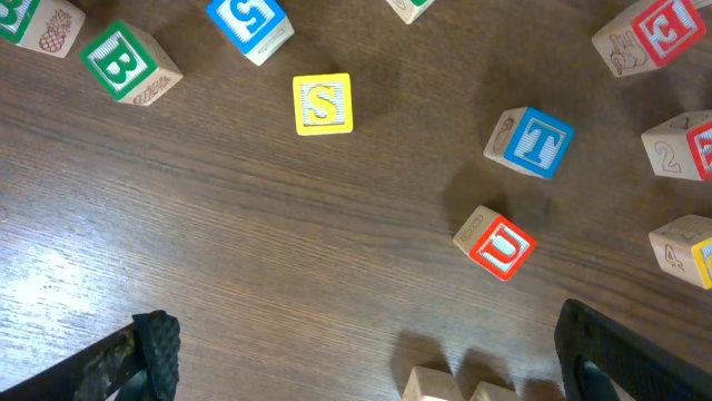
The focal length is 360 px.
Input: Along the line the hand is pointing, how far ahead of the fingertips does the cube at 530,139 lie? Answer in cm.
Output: approx. 12.0 cm
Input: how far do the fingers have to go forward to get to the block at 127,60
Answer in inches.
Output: approx. 5.0 in
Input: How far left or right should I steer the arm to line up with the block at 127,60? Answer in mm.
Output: 118 mm left
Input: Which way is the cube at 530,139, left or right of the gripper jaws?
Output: right
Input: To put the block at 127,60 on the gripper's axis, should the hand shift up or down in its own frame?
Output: up
